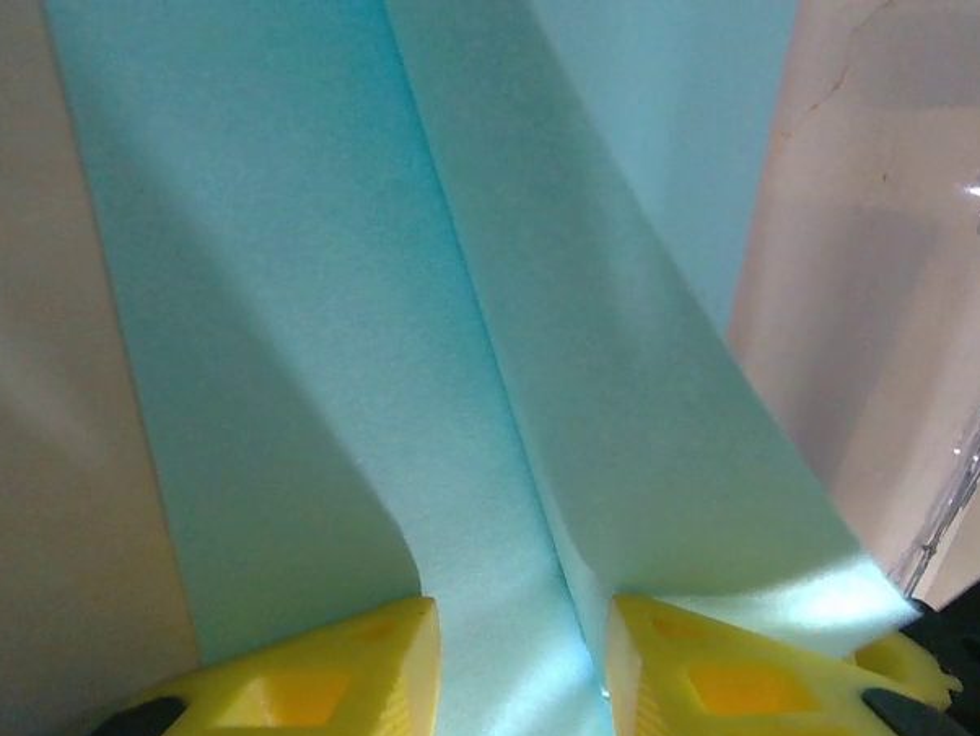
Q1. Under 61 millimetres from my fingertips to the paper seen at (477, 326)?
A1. Yes

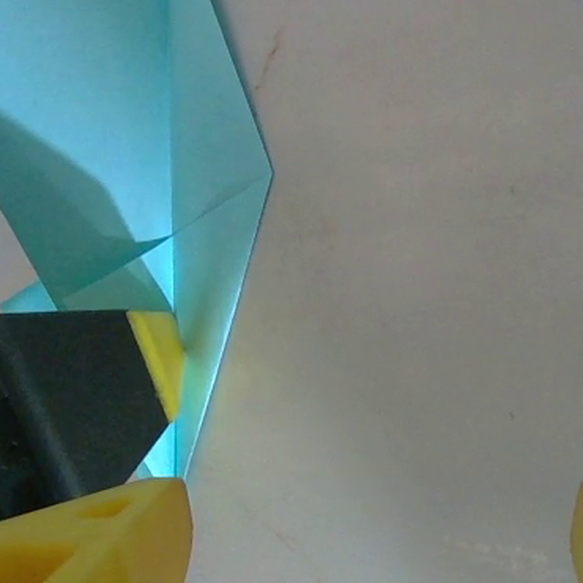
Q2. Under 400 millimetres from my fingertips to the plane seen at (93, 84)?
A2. Yes

